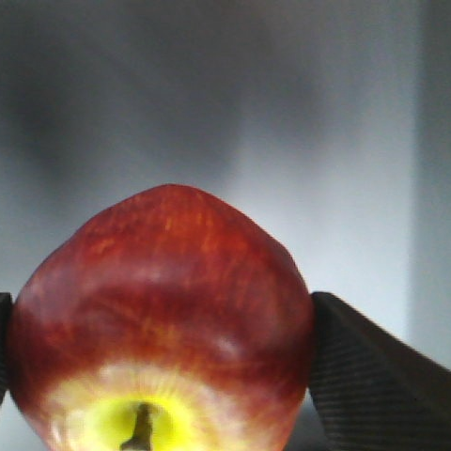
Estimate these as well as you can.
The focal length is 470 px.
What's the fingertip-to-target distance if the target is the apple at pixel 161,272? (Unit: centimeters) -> 3.0
